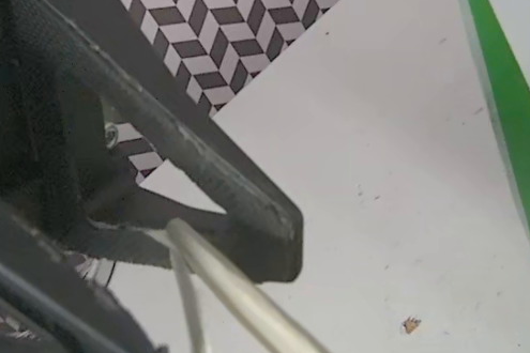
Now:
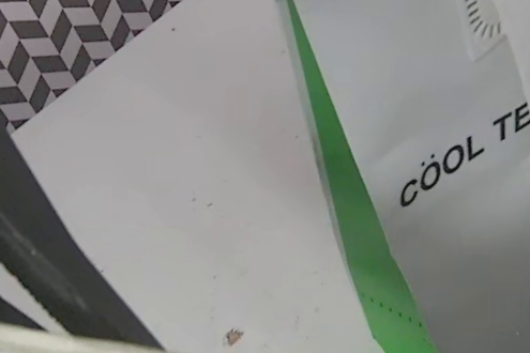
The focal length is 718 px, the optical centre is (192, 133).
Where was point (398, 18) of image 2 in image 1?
out of view
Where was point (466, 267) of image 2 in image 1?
out of view
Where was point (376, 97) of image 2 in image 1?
out of view
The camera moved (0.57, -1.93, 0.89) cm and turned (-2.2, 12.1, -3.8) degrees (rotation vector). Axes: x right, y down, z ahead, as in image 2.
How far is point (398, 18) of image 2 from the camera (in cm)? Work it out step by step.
Same point in image 1: out of view, so can't triangulate
Depth by eye ≈ 19.3 cm
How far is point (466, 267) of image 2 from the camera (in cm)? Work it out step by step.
Same point in image 1: out of view, so can't triangulate
Depth by eye ≈ 23.2 cm
